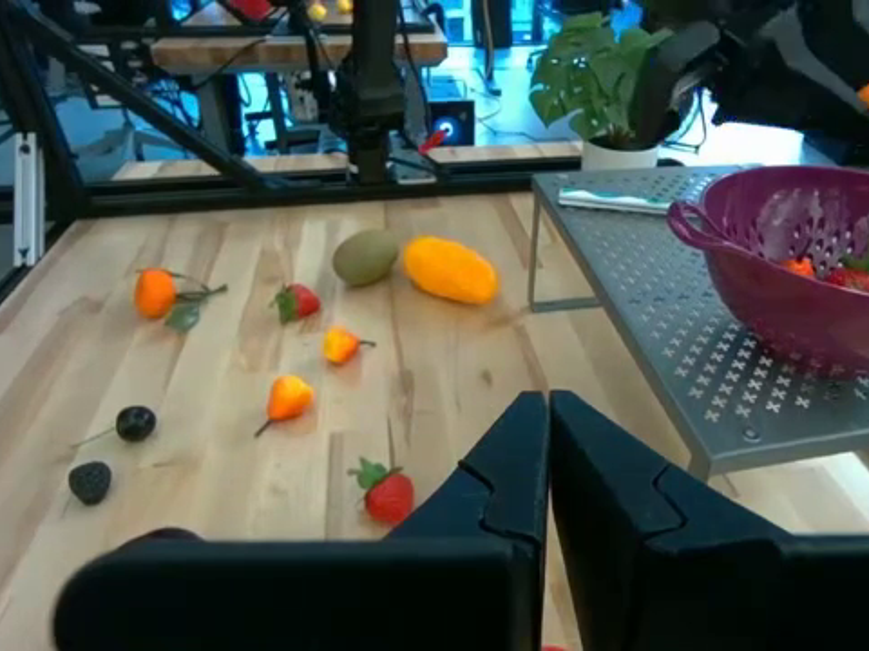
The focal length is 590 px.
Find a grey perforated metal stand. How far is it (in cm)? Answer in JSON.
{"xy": [761, 413], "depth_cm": 27.4}
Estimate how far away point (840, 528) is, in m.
0.382
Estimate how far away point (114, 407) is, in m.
0.456
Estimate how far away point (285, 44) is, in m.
1.605
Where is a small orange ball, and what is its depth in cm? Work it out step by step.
Pixel: (156, 283)
Edges: (154, 268), (154, 317)
Span in the image = 317 − 268 = 49 px
Real span ≈ 4.6 cm
Distance = focal length × real span / span in the image = 590 × 4.6 / 49 = 55.4 cm
